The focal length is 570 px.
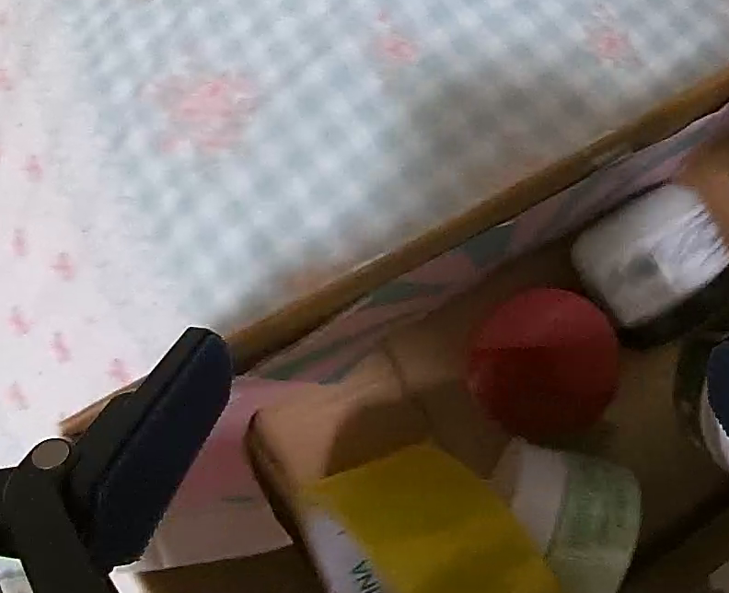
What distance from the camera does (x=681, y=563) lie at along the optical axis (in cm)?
18.3

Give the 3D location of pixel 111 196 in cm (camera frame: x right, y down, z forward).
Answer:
(-13.1, -4.4, 26.9)

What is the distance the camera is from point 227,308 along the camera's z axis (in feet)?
0.830

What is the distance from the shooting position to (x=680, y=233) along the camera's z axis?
0.185m

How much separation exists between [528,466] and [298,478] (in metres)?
0.101

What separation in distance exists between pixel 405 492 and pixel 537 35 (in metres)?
0.205

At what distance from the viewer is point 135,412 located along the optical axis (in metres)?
0.089

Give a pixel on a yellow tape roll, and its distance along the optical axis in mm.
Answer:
(445,578), 149 mm

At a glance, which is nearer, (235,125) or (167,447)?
(167,447)

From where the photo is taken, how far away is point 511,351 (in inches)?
8.06

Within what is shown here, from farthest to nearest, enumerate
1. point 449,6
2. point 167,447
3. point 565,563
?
1. point 449,6
2. point 565,563
3. point 167,447

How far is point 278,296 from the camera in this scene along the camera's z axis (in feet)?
0.817

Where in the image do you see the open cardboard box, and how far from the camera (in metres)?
[496,209], 0.131 metres

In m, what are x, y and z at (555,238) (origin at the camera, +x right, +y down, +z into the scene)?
(0.078, -0.023, 0.222)

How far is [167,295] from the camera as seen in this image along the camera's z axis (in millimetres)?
259

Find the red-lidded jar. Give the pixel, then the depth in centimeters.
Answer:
(543, 362), 20.2 centimeters

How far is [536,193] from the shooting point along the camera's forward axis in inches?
5.06

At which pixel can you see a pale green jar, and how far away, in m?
(583, 518), 0.164 m

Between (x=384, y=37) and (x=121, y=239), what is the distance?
0.163 meters

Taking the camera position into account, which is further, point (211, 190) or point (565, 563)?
point (211, 190)

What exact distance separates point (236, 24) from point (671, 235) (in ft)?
0.753
